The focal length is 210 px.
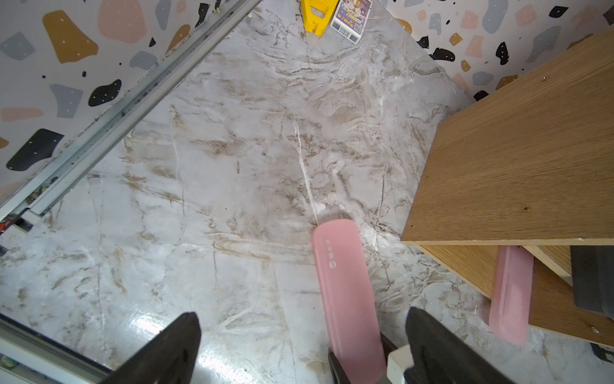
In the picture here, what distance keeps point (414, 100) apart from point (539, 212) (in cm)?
29.7

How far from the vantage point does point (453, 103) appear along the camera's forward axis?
18.64 inches

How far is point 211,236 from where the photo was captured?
0.276 metres

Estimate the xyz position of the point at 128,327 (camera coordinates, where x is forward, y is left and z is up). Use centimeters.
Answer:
(23.6, 19.2, -13.1)

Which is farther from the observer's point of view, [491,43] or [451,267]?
[491,43]

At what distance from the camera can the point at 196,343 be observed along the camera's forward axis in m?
0.093

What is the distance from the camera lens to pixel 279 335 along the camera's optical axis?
284 millimetres

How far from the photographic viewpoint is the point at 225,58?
320mm

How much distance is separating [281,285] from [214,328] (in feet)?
0.304

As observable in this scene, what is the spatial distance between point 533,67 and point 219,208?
637 mm

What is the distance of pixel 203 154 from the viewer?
0.949 ft

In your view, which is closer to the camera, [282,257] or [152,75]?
[282,257]

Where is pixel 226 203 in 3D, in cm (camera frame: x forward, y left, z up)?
(28.8, 10.3, -0.5)

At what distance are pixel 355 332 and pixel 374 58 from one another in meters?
0.450

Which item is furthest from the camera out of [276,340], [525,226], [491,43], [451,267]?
[491,43]

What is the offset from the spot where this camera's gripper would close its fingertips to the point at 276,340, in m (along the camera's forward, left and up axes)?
(0.186, 0.035, -0.121)

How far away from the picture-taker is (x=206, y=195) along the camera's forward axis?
0.925ft

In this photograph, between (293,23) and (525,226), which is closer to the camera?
(525,226)

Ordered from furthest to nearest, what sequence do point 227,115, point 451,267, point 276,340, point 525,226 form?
point 451,267 > point 227,115 > point 276,340 > point 525,226

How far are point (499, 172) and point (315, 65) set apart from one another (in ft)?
1.019

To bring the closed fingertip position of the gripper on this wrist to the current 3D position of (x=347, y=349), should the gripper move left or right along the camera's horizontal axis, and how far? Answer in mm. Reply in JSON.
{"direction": "right", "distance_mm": 58}

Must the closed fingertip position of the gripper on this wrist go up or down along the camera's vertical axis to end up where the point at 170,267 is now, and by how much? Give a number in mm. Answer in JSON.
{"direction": "down", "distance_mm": 26}

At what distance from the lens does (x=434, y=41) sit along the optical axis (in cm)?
47.6

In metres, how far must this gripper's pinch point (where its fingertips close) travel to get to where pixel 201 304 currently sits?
0.218

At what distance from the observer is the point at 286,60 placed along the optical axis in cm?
35.4

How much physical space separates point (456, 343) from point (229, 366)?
10.87 inches

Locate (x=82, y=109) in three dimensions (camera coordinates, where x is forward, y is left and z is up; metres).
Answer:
(0.278, 0.285, 0.109)
